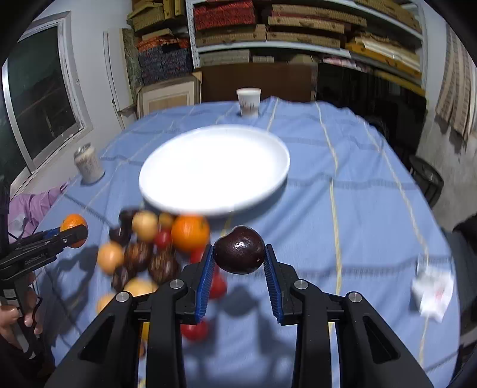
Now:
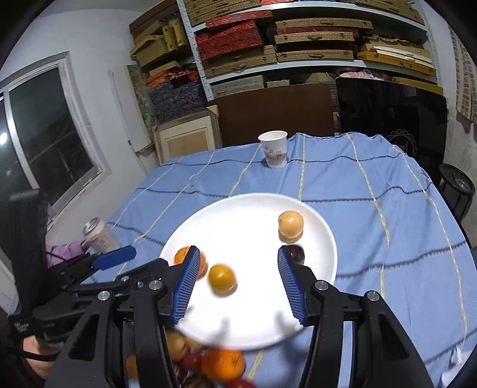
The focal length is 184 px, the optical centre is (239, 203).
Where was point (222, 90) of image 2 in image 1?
[209, 60]
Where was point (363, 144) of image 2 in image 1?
[328, 111]
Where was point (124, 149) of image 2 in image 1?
[107, 107]
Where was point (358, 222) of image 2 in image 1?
[312, 153]
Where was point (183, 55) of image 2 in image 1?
[177, 24]
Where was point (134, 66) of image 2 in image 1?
[128, 29]
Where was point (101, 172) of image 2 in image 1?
[83, 128]
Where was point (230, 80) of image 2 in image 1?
[218, 51]
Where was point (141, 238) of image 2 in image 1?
[124, 162]
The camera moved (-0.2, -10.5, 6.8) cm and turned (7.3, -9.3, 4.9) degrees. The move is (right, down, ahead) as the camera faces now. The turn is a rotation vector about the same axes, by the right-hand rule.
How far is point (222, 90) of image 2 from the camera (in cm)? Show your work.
In image 1: (209, 60)
Lens distortion: too large to triangulate
Depth by eye ~ 118.8 cm
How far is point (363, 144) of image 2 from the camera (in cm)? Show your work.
In image 1: (328, 111)
Lens distortion: too large to triangulate
Depth by eye ~ 44.0 cm
